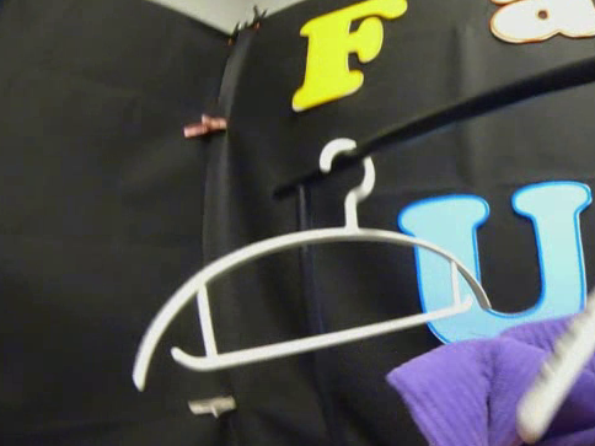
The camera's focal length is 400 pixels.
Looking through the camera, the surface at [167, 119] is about 93.4 centimetres away.
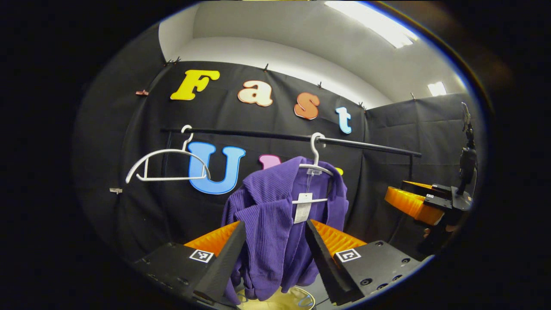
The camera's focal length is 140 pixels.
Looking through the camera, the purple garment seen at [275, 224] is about 21.8 centimetres away.
